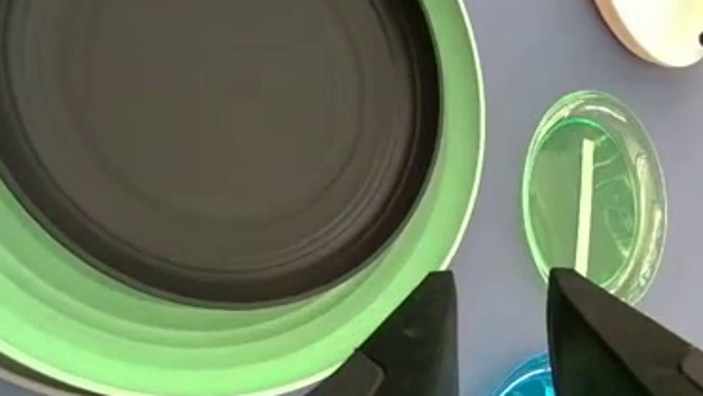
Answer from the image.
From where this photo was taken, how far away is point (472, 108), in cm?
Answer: around 31.3 centimetres
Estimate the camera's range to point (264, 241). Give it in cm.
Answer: around 26.5 centimetres
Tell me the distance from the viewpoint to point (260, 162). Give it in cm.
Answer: around 27.4 centimetres
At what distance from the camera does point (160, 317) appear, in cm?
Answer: around 24.4 centimetres
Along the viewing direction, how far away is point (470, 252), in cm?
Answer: around 35.4 centimetres
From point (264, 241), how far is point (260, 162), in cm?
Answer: around 3.5 centimetres
